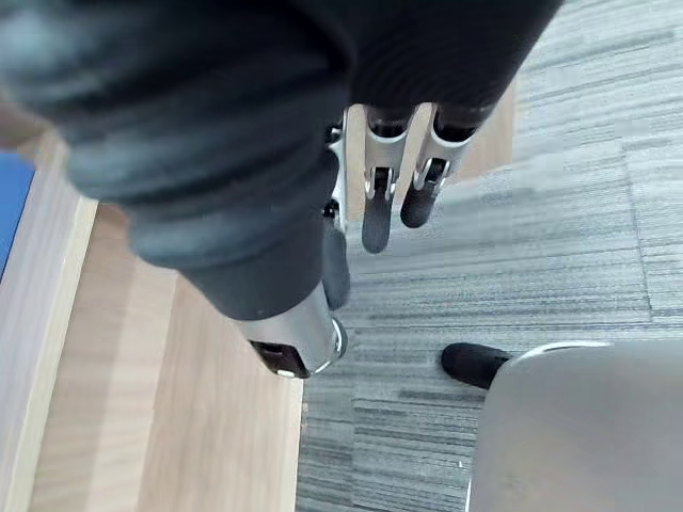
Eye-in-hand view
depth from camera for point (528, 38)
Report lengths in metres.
0.072 m
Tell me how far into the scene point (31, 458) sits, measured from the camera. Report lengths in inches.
10.9 in
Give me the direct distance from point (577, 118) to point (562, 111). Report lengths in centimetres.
3.1 cm
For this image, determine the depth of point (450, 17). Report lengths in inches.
2.5 in
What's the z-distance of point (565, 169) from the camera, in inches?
23.0 in
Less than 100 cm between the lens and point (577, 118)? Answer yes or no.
Yes
